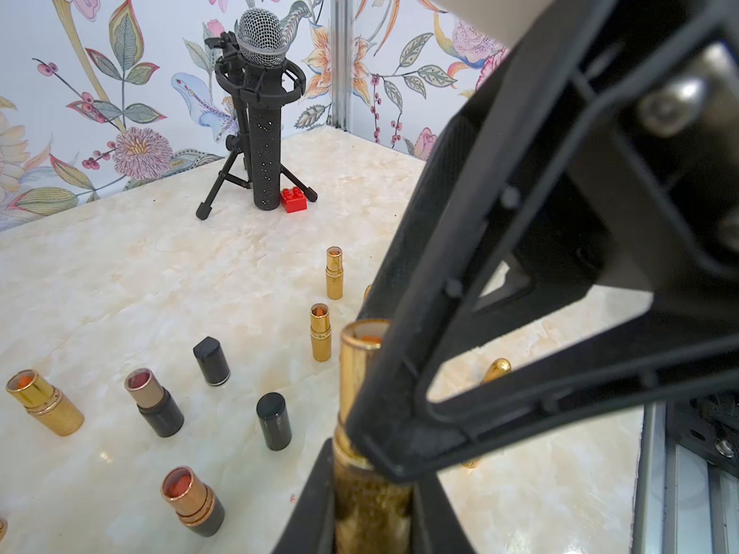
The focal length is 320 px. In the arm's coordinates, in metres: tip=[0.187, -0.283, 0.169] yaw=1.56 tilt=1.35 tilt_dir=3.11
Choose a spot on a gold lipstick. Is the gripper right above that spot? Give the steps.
Gold lipstick: pixel (42, 399)
Spot straight below the gripper: below the picture
Error right in the picture ≈ -0.223 m
Error up in the picture ≈ 0.080 m
Picture right, in the arm's axes = (cos(yaw), sin(yaw)) = (cos(1.56), sin(1.56)) = (0.011, 1.000)
Picture up, in the arm's axes = (-sin(yaw), cos(yaw)) = (-1.000, 0.011)
Move = error right · picture right + error up · picture up = -0.223 · (0.011, 1.000) + 0.080 · (-1.000, 0.011) = (-0.082, -0.222) m
New position = tip + move = (0.187, -0.283) + (-0.082, -0.222) = (0.105, -0.505) m
Distance to move = √((-0.082)² + (-0.222)²) = 0.237 m
Lined up (within 0.02 m)? 0.237 ≥ 0.02, so no
